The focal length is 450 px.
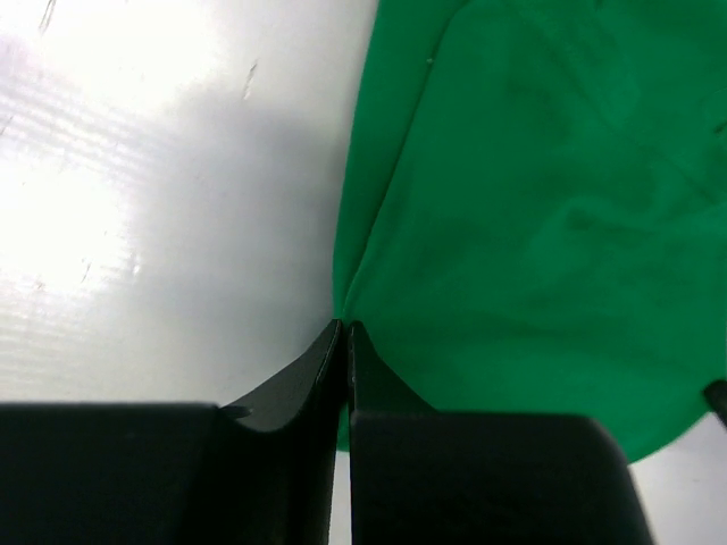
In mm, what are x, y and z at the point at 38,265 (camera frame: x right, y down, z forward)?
(-121, -4, 164)

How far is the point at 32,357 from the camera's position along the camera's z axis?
0.17m

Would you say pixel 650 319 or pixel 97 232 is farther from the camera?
pixel 650 319

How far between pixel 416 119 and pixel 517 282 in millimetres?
90

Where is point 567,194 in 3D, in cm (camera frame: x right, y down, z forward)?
(9.7, -3.8, 20.8)

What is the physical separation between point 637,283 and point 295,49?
209 mm

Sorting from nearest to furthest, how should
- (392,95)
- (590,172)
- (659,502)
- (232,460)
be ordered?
(232,460) < (392,95) < (590,172) < (659,502)

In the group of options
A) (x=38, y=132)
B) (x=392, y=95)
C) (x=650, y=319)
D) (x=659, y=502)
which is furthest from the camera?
(x=659, y=502)

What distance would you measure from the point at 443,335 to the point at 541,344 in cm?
5.7

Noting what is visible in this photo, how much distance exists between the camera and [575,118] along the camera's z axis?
0.20m

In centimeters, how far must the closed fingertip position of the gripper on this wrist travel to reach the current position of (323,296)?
5.7

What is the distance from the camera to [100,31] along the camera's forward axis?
0.15m

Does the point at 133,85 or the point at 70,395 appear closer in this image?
the point at 133,85

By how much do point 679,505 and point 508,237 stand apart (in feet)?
1.11

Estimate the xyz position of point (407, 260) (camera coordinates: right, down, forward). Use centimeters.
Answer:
(1.9, -0.6, 19.1)

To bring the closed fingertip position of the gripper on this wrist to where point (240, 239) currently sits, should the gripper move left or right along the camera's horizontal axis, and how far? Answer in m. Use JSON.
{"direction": "left", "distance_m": 0.045}

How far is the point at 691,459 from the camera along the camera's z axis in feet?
1.17

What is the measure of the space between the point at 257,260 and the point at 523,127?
0.13 m

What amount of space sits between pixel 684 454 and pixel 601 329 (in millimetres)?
204

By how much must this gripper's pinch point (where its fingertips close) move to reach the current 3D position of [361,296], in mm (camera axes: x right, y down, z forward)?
(6, -9, 39)

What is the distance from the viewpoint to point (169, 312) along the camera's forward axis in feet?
0.61

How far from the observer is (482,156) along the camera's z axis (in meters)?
0.19

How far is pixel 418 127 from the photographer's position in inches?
7.24

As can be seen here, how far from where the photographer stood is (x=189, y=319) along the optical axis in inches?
7.42

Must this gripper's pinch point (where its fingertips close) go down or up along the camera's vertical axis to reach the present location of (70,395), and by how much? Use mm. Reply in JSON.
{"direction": "down", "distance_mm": 32}

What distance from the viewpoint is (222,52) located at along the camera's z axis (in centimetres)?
16.1

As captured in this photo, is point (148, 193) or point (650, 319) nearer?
point (148, 193)
